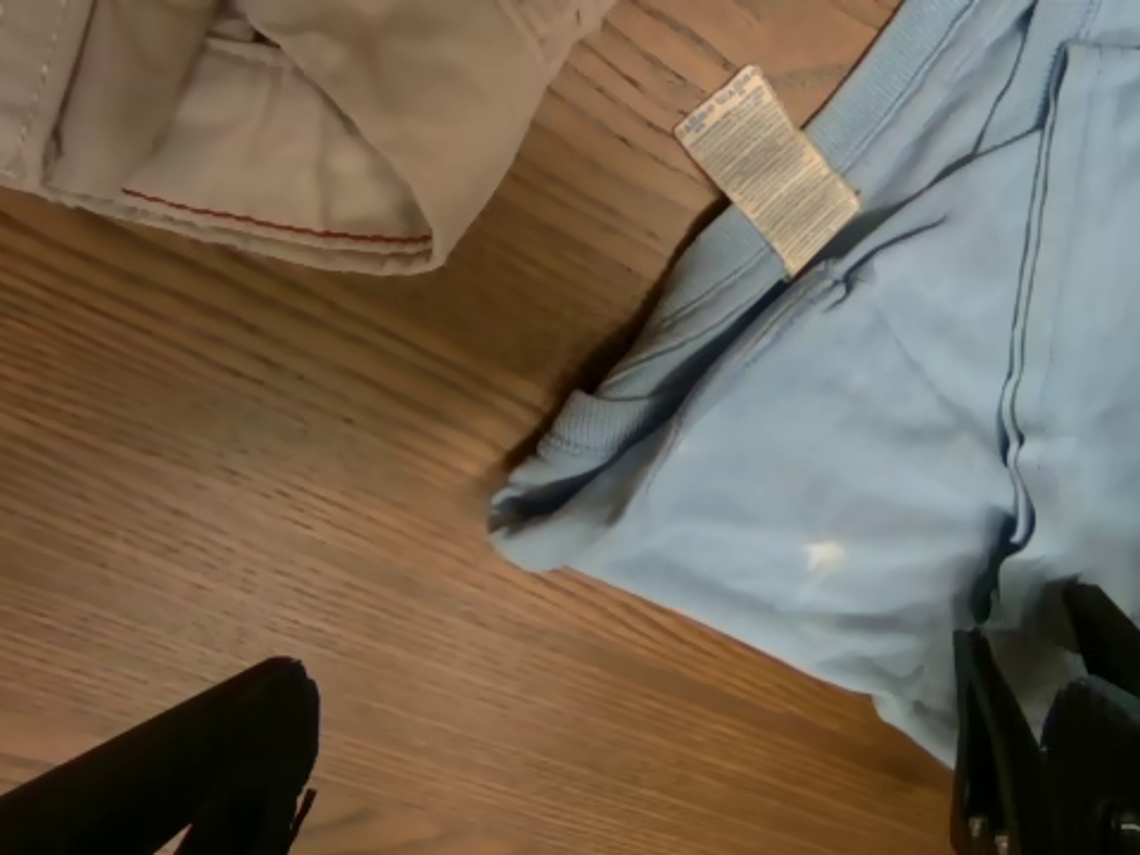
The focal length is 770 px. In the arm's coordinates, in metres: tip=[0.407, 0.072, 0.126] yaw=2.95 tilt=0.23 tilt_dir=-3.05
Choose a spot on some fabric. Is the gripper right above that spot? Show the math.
Fabric: pixel (1088, 378)
Going straight down, the gripper lands at: (582, 371)
Gap right in the image ≈ 0.159 m
Gap up in the image ≈ -0.009 m
Image right, in the arm's axes = (cos(yaw), sin(yaw)) = (cos(2.95), sin(2.95)) = (-0.982, 0.190)
Image up, in the arm's axes = (-sin(yaw), cos(yaw)) = (-0.190, -0.982)
Move = gap right · image right + gap up · image up = 0.159 · (-0.982, 0.190) + (-0.009) · (-0.190, -0.982) = (-0.154, 0.039) m
New position = tip + move = (0.407, 0.072) + (-0.154, 0.039) = (0.253, 0.111) m
Length of the move = √((-0.154)² + 0.039²) = 0.159 m
Lined up (within 0.02 m)? 0.159 ≥ 0.02, so no
